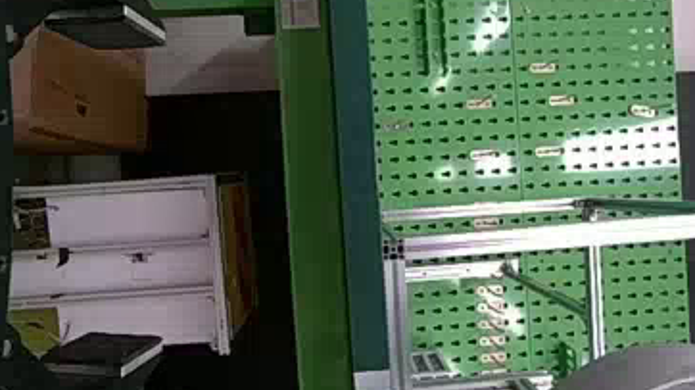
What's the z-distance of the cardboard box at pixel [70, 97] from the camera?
77.7 centimetres

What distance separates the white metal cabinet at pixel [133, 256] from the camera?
82.6 centimetres

